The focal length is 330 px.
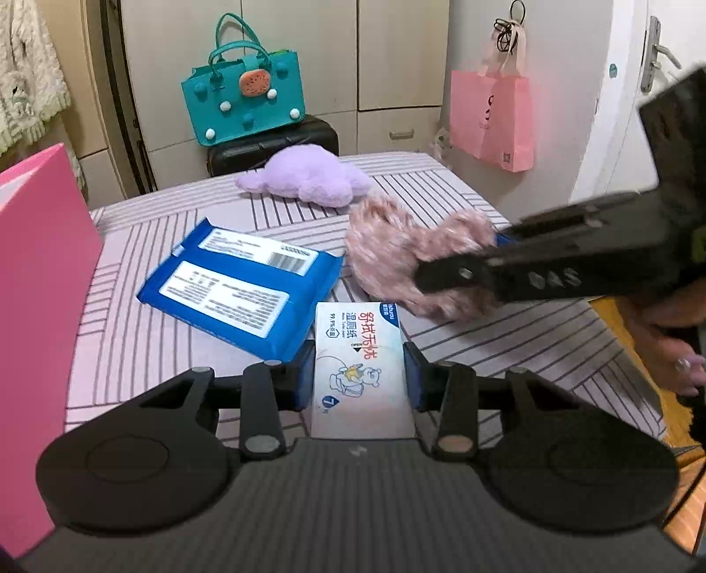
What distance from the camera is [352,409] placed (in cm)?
12.6

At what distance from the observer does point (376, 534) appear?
0.117ft

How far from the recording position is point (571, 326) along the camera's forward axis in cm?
19.0

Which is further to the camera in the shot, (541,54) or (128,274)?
(541,54)

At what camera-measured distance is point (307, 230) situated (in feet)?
0.858

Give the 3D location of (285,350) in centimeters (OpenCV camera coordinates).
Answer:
(-3.6, 4.0, 16.1)

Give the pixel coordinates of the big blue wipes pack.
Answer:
(240,287)

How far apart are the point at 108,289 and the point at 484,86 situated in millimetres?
964

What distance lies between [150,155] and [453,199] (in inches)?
36.77

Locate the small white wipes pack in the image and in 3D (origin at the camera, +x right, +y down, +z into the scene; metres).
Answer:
[357,352], at (0.001, 0.036, 0.145)

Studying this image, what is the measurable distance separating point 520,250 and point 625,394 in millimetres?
136

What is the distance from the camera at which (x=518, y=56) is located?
65.8cm

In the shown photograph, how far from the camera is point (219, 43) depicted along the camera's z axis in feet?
2.289

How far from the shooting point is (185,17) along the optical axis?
0.603 metres

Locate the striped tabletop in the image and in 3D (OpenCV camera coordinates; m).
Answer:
(507,347), at (0.090, 0.046, 0.179)

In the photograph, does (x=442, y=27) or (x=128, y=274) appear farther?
(x=442, y=27)

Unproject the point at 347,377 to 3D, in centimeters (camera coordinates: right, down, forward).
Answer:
(-0.4, 4.5, 13.6)

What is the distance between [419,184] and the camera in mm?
326

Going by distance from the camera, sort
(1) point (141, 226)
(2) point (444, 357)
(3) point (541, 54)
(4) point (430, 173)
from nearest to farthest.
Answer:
(2) point (444, 357), (1) point (141, 226), (4) point (430, 173), (3) point (541, 54)

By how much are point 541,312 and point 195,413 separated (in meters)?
0.212
